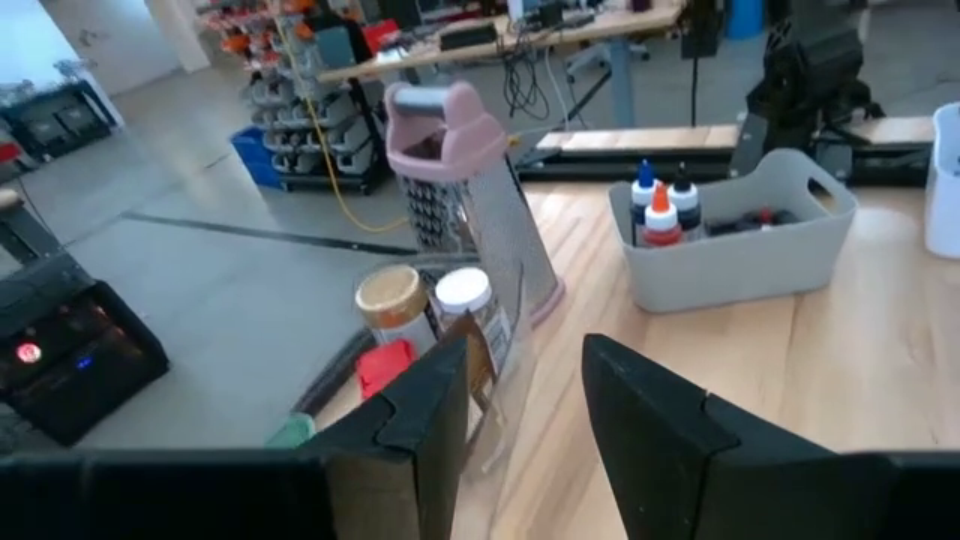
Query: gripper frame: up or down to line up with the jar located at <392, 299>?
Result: Go down.
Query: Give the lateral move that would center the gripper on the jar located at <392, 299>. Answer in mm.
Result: Around 88 mm left.
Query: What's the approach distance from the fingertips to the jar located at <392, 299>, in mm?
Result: 277 mm in the pointing direction.
